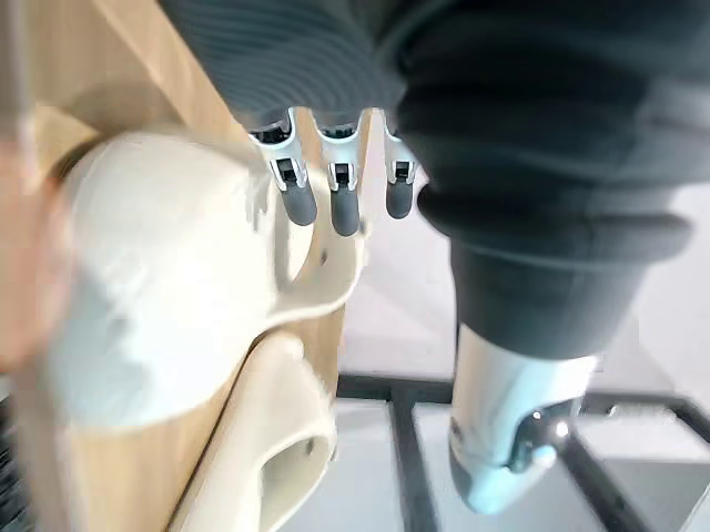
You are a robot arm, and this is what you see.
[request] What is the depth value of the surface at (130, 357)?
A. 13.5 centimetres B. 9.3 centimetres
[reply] B
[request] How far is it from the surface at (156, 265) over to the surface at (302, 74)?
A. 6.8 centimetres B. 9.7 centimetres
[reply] A
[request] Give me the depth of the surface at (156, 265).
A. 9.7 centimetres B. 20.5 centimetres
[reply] A
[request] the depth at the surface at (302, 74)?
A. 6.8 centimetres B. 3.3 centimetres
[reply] A
